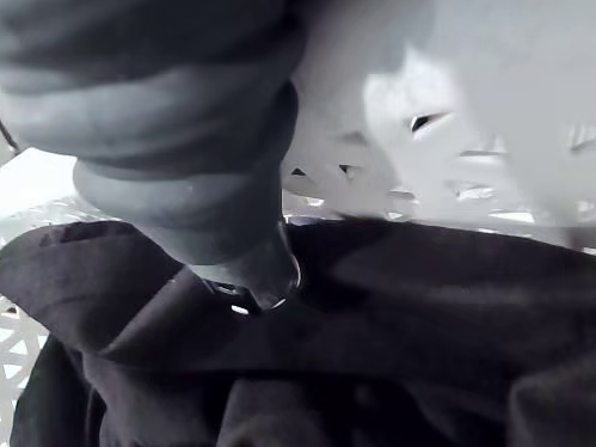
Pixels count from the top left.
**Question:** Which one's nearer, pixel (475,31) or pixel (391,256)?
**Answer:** Pixel (475,31).

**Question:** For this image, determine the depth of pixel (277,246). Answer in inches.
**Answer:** 3.3 in.

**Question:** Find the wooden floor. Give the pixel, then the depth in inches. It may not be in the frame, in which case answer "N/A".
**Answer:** N/A

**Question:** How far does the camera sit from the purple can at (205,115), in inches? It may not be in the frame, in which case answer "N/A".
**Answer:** N/A

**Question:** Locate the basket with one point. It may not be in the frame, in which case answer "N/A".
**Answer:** (540,42)

